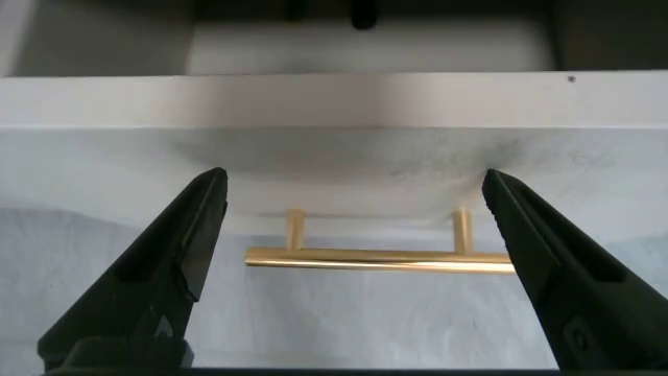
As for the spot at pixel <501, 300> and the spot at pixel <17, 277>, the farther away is the spot at pixel <17, 277>.
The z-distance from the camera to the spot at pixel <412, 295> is 605 mm.
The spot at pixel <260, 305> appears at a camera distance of 628 mm.
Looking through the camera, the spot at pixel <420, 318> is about 593 mm away.
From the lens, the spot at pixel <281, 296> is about 630 mm away.
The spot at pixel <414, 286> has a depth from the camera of 608 mm.
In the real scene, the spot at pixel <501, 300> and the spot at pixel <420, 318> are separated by 146 mm, point to point.
